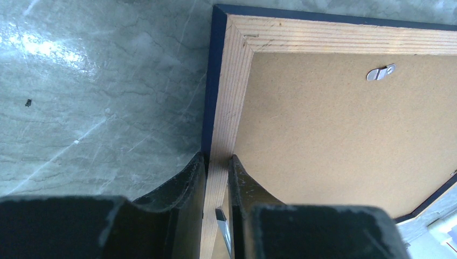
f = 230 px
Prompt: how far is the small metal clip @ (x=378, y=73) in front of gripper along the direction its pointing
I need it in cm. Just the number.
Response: 4.6

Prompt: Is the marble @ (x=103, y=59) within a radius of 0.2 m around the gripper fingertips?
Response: Yep.

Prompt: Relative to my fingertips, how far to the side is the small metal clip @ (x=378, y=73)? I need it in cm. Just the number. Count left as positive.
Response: -10.5

